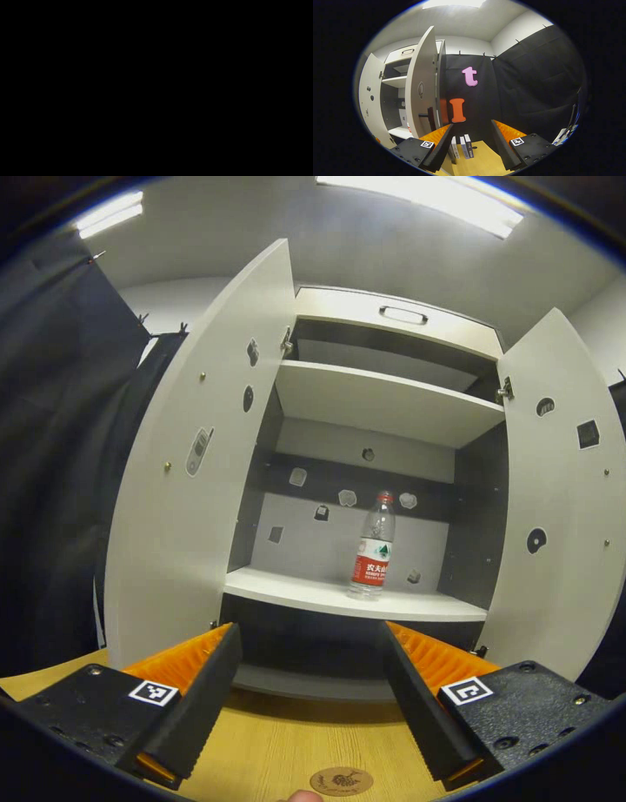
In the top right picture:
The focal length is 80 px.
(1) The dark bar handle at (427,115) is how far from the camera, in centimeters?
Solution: 14.5 cm
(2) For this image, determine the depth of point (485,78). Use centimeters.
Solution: 95.1 cm
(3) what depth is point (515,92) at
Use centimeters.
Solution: 78.8 cm
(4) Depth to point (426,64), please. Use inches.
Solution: 8.3 in
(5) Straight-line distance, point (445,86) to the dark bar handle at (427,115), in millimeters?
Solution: 562 mm
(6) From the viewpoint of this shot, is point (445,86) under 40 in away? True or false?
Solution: true
